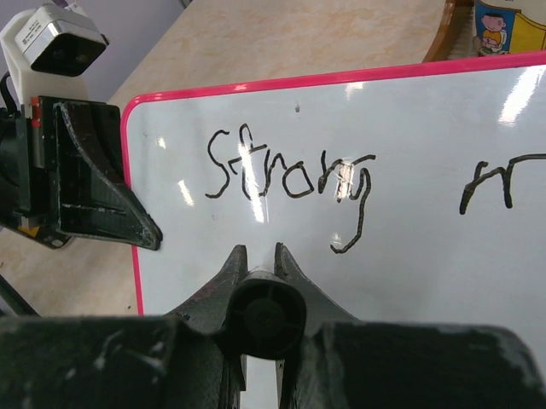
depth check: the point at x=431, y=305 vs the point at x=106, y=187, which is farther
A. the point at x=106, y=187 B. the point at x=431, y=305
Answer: A
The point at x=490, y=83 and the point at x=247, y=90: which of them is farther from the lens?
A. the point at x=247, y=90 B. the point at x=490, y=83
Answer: A
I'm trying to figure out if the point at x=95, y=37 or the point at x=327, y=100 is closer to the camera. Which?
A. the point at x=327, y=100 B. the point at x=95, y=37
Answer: A
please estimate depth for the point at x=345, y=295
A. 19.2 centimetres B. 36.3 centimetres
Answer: A
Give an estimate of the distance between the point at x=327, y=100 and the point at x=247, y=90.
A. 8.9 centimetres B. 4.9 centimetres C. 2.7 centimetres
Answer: B
